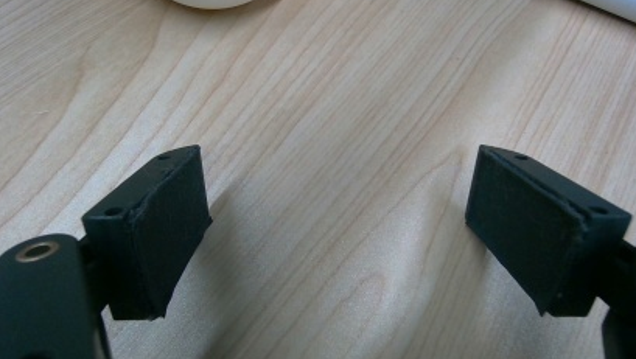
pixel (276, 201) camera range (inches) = 4.0
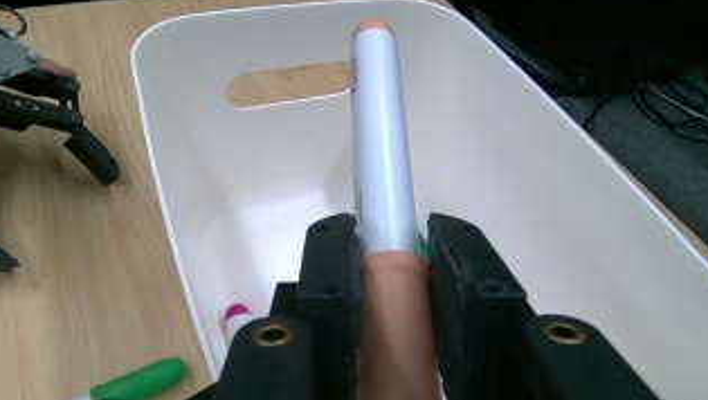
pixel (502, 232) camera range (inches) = 11.2
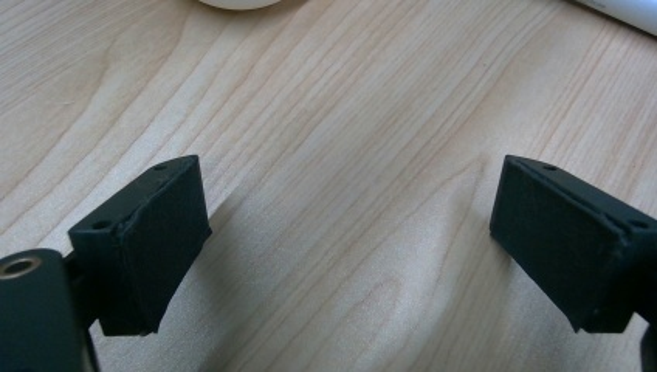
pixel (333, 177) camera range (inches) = 4.1
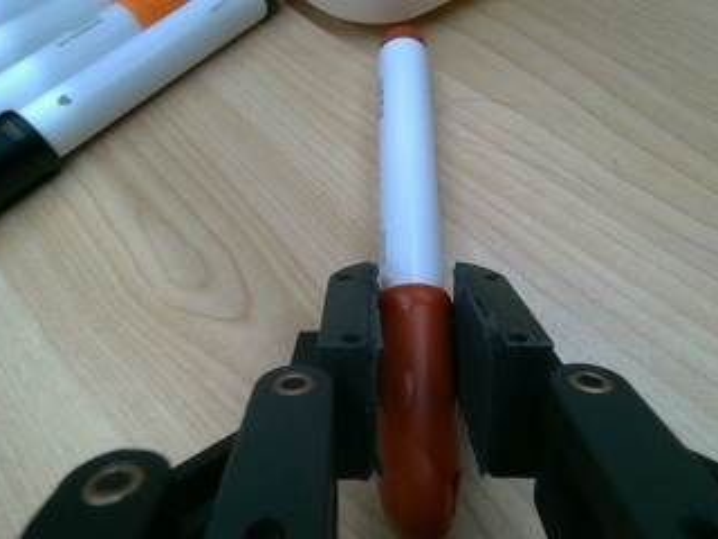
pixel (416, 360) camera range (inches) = 3.3
